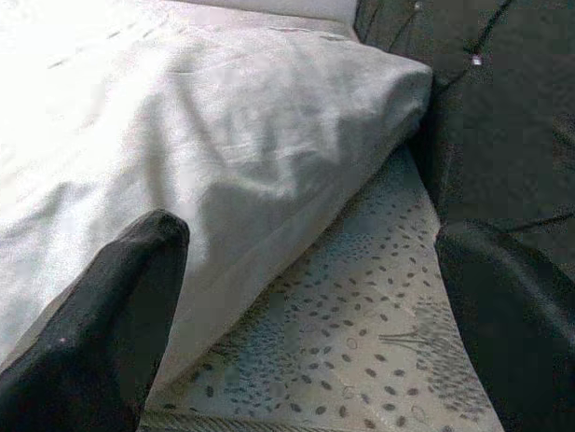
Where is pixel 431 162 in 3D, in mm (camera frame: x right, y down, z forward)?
(187, -69, 497)

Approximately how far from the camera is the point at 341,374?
28.7 centimetres

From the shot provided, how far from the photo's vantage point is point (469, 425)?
0.267 metres

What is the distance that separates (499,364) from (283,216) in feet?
0.682

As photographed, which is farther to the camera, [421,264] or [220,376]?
[421,264]

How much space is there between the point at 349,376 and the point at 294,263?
12.6cm

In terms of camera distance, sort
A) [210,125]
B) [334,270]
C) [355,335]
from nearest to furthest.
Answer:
[210,125] < [355,335] < [334,270]

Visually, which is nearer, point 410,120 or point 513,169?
point 513,169

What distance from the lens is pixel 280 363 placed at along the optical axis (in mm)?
289

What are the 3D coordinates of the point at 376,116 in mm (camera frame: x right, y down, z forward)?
(91, -102, 393)

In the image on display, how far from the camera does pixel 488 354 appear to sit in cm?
8.1

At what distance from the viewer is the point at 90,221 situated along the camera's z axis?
0.604 feet

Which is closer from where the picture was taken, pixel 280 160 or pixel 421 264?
pixel 280 160

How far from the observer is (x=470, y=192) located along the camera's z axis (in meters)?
0.395

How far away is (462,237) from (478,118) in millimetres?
358

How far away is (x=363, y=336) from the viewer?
31.6 cm

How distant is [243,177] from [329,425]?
0.177 meters

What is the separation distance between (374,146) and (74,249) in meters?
0.305

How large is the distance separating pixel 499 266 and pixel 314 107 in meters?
0.286

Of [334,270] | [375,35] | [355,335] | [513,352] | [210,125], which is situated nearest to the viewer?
[513,352]

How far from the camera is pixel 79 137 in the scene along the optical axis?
23.4 cm

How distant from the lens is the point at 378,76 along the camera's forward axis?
433mm

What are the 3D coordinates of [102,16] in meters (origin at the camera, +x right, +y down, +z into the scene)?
(-0.512, -0.554, 1.055)
